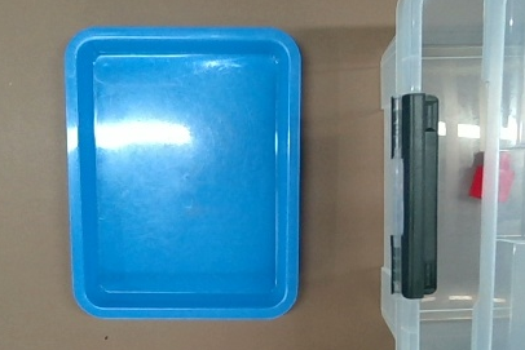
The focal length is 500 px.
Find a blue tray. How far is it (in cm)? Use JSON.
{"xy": [184, 115], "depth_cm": 59.3}
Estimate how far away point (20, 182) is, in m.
0.600
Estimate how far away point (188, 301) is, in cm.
60.9
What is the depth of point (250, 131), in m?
0.596
